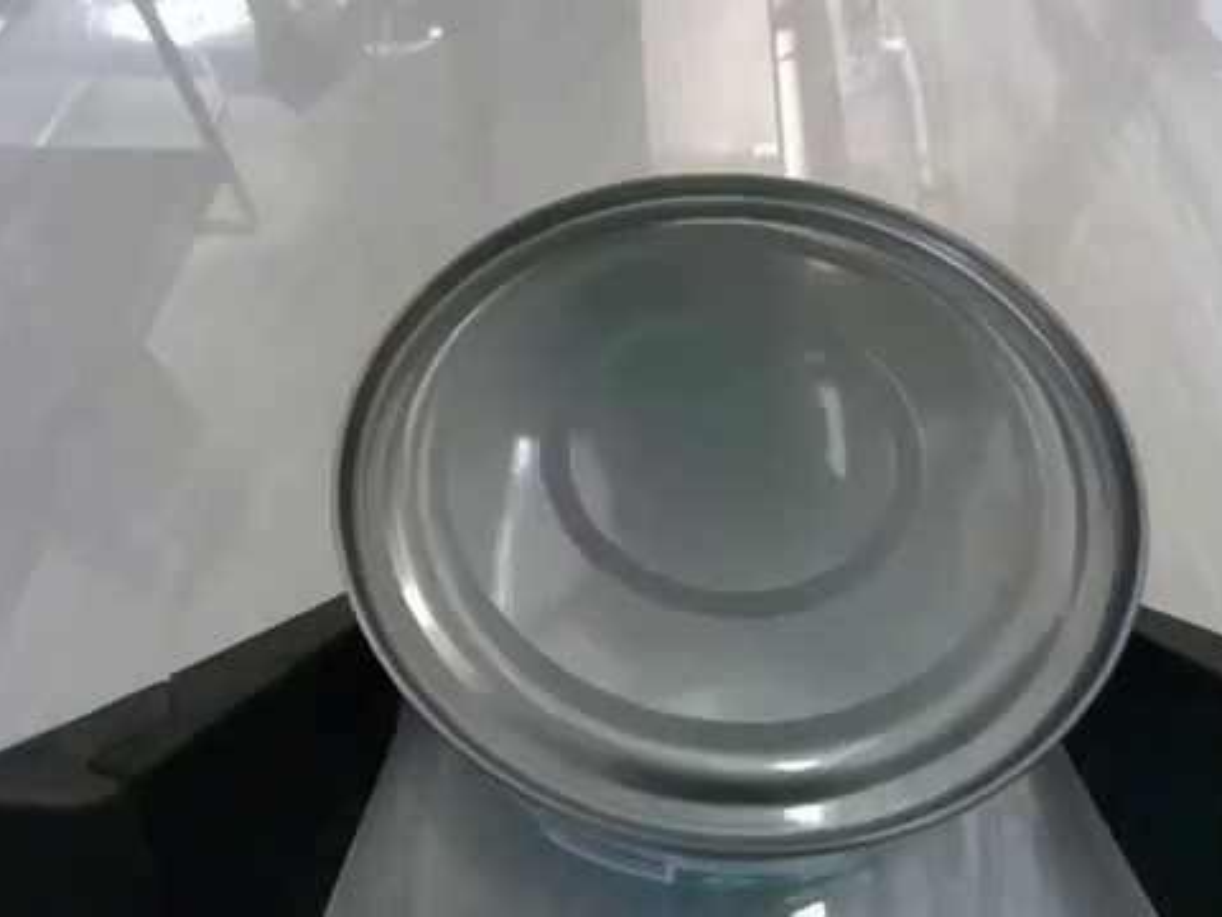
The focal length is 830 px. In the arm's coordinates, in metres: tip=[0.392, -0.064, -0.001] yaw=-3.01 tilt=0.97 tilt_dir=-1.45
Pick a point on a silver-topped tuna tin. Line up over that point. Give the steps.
Silver-topped tuna tin: at (737, 510)
Where the gripper would land: (724, 612)
Error right in the image ≈ 0.000 m
Error up in the image ≈ 0.003 m
Image right, in the arm's axes = (cos(yaw), sin(yaw)) = (cos(-3.01), sin(-3.01)) = (-0.991, -0.131)
Image up, in the arm's axes = (-sin(yaw), cos(yaw)) = (0.131, -0.991)
Move = error right · image right + error up · image up = 0.000 · (-0.991, -0.131) + 0.003 · (0.131, -0.991) = (0.000, -0.003) m
New position = tip + move = (0.392, -0.064) + (0.000, -0.003) = (0.392, -0.067) m
Distance to move = √(0.000² + (-0.003)²) = 0.003 m
Lined up before moving (within 0.02 m)? 0.003 < 0.02, so yes
